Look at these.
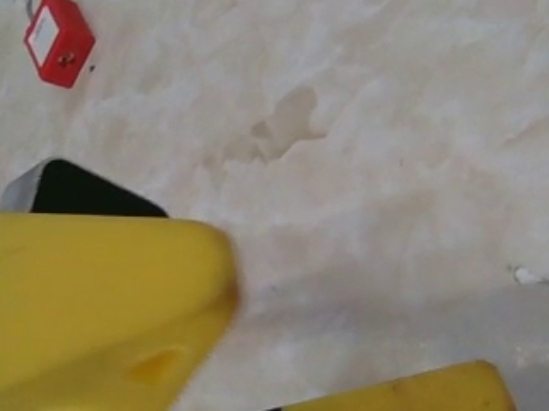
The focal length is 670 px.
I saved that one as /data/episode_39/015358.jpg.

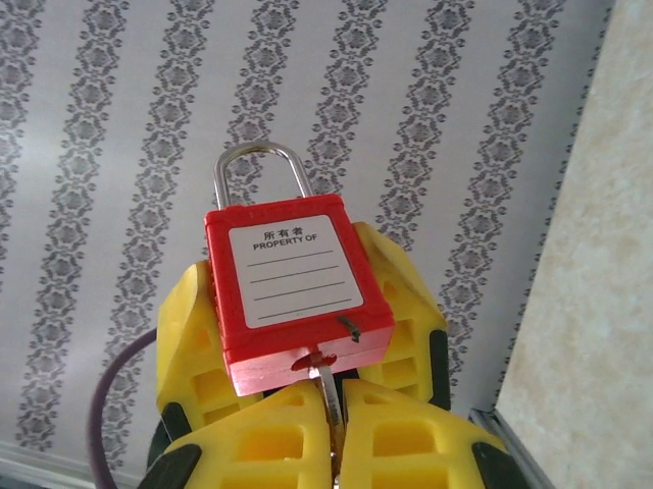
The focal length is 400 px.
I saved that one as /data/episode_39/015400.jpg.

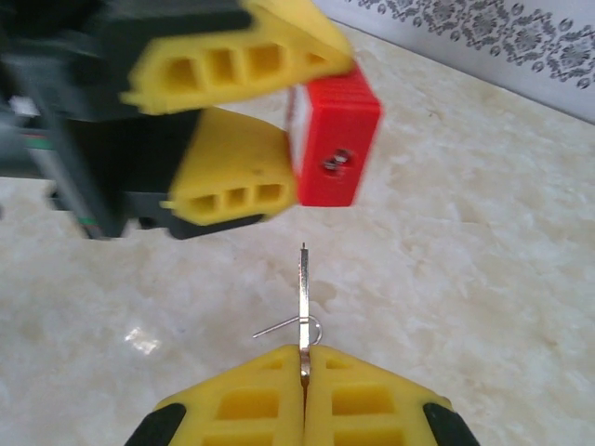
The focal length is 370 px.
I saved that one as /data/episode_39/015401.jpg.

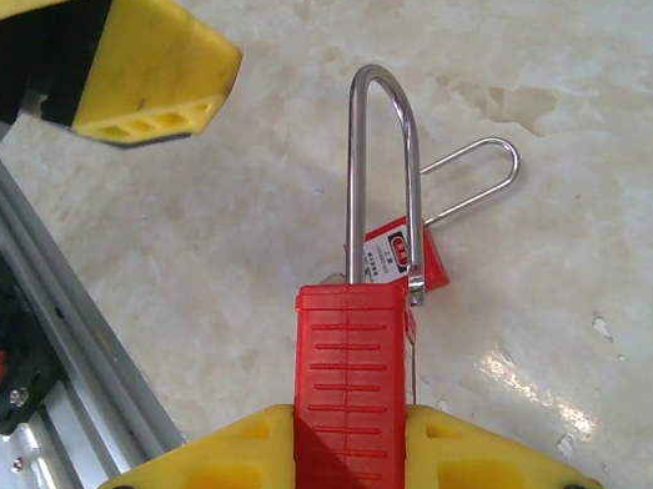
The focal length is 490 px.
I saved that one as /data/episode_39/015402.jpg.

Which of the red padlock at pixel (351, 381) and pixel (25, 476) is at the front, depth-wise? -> The red padlock at pixel (351, 381) is in front.
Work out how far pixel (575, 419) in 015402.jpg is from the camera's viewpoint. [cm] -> Maybe 20.8 centimeters.
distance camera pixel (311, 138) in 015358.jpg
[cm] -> 28.4 centimeters, roughly.
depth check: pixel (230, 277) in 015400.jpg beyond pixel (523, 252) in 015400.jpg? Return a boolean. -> false
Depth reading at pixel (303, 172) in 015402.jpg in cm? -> Depth: 33.3 centimeters.
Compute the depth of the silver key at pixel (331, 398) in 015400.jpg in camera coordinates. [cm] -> 7.9 centimeters, roughly.
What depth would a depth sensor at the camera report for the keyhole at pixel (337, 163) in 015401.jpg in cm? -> 11.4 centimeters, roughly.
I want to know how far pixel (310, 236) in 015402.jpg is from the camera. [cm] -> Depth: 31.2 centimeters.
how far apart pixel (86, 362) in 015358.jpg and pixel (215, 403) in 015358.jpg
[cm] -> Approximately 24.1 centimeters.
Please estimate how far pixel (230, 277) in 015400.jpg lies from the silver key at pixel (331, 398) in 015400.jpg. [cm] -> Roughly 3.6 centimeters.
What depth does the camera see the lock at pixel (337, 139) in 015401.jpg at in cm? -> Roughly 10.7 centimeters from the viewpoint.
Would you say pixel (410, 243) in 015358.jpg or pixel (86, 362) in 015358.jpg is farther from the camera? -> Pixel (410, 243) in 015358.jpg sits farther back.
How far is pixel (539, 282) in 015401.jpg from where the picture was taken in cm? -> The camera is 36.6 centimeters from pixel (539, 282) in 015401.jpg.
